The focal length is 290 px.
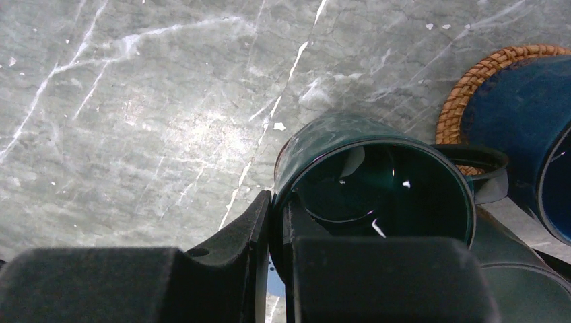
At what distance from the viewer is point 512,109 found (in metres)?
0.153

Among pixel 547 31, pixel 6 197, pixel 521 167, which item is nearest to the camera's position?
pixel 521 167

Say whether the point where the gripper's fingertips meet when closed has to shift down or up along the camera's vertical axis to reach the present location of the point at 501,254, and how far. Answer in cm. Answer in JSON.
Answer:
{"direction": "down", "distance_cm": 3.0}

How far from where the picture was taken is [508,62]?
189mm

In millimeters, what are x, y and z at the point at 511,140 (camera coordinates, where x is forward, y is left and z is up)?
(147, -112, 10)

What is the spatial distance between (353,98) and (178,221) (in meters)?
0.185

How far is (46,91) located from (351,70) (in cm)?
23.3

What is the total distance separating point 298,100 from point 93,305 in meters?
0.195

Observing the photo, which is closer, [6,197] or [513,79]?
[513,79]

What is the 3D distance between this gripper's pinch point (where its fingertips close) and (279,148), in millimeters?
85

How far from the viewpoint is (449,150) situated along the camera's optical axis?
0.507ft

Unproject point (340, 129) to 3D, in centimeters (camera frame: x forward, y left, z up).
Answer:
(14.6, -2.5, 1.5)

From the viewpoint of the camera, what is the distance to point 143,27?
202 mm

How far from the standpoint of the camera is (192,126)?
227 millimetres

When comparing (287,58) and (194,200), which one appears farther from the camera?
(194,200)

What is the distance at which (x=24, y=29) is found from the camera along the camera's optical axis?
208 millimetres

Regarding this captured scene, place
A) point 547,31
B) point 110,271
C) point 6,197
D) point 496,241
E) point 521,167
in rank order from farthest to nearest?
1. point 6,197
2. point 547,31
3. point 496,241
4. point 521,167
5. point 110,271

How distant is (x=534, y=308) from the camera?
6.54 inches

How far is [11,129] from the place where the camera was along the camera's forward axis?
23.9 centimetres

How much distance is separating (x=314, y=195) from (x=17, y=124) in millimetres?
249

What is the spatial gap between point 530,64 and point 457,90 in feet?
0.133

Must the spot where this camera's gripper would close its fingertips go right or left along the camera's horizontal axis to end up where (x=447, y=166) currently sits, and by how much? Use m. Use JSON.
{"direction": "right", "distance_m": 0.069}

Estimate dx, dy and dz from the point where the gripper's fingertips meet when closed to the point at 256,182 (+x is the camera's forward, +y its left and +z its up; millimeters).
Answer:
(92, 22, 1)

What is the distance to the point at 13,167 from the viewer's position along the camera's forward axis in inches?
9.94

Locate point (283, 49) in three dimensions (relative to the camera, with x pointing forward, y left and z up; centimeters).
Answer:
(20.2, 0.5, 7.7)

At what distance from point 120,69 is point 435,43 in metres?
0.224
